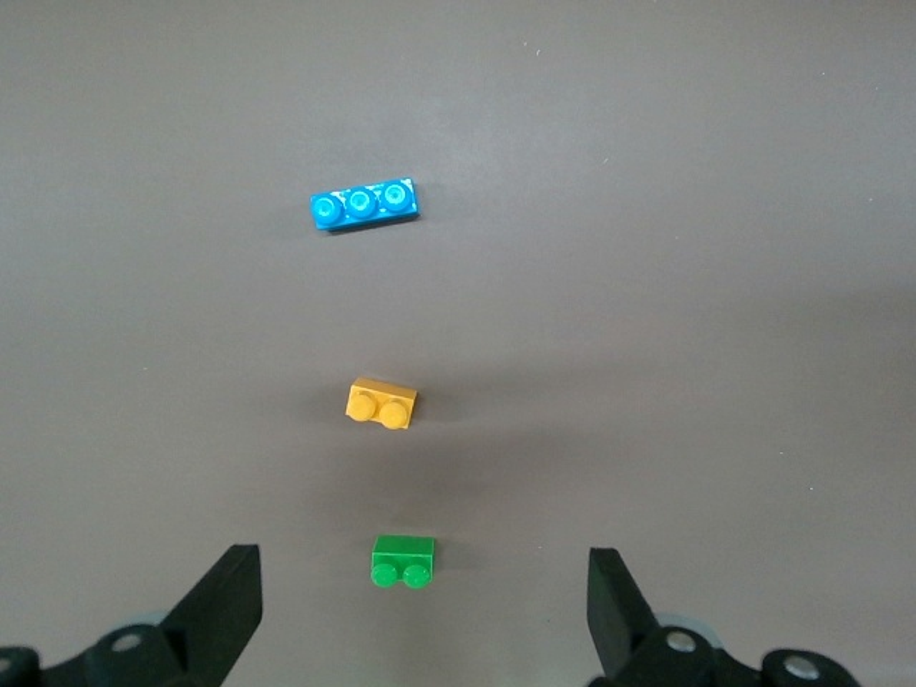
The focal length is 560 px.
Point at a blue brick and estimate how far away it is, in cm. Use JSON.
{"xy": [387, 201], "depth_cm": 49.3}
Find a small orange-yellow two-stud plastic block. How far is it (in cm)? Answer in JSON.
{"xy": [387, 404], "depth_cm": 53.0}
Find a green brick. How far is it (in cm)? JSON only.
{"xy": [402, 558], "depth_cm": 56.8}
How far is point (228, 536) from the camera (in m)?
0.598
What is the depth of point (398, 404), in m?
0.530
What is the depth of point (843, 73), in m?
0.524
